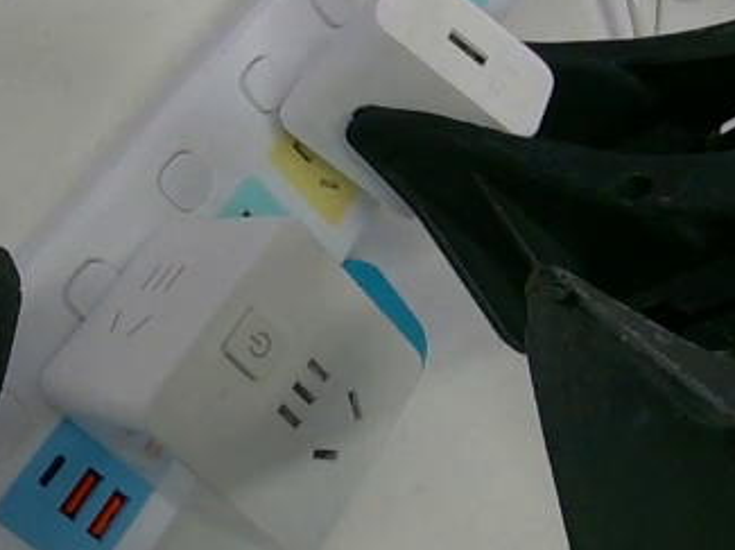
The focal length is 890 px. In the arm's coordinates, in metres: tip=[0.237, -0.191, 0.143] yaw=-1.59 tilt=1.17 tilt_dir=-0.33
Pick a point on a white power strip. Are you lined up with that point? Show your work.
White power strip: pixel (209, 152)
Going straight down, the gripper lands at: (46, 298)
Error right in the image ≈ 0.046 m
Error up in the image ≈ 0.045 m
Image right, in the arm's axes = (cos(yaw), sin(yaw)) = (cos(-1.59), sin(-1.59)) = (-0.019, -1.000)
Image up, in the arm's axes = (-sin(yaw), cos(yaw)) = (1.000, -0.019)
Move = error right × image right + error up × image up = 0.046 × (-0.019, -1.000) + 0.045 × (1.000, -0.019) = (0.044, -0.047) m
Goal = tip + move = (0.237, -0.191) + (0.044, -0.047) = (0.281, -0.238) m
Length of the move = √(0.044² + (-0.047)²) = 0.064 m
Lined up (within 0.02 m)? 0.064 ≥ 0.02, so no
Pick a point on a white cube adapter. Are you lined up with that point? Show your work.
White cube adapter: pixel (234, 349)
Going straight down, the gripper lands at: (46, 298)
Error right in the image ≈ 0.020 m
Error up in the image ≈ -0.012 m
Image right, in the arm's axes = (cos(yaw), sin(yaw)) = (cos(-1.59), sin(-1.59)) = (-0.019, -1.000)
Image up, in the arm's axes = (-sin(yaw), cos(yaw)) = (1.000, -0.019)
Move = error right × image right + error up × image up = 0.020 × (-0.019, -1.000) + (-0.012) × (1.000, -0.019) = (-0.012, -0.020) m
Goal = tip + move = (0.237, -0.191) + (-0.012, -0.020) = (0.225, -0.211) m
Length of the move = √((-0.012)² + (-0.020)²) = 0.023 m
Lined up (within 0.02 m)? 0.023 ≥ 0.02, so no
